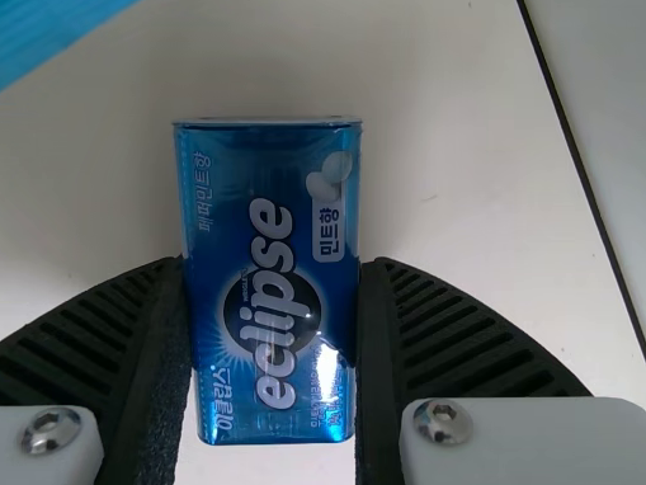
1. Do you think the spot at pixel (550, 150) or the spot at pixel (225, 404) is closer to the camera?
the spot at pixel (225, 404)
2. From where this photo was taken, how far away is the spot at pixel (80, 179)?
12.7 centimeters
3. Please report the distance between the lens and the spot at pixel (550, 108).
14.5 centimeters
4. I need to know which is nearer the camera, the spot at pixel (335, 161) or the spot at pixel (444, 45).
the spot at pixel (335, 161)
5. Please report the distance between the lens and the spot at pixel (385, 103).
13.3 centimeters
